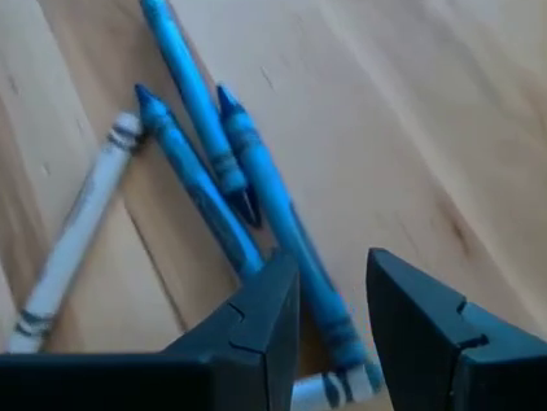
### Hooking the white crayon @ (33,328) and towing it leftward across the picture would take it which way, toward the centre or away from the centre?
away from the centre

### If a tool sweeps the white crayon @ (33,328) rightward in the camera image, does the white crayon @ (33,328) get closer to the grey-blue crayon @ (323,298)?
yes

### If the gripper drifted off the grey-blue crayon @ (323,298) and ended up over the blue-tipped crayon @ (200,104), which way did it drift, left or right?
left

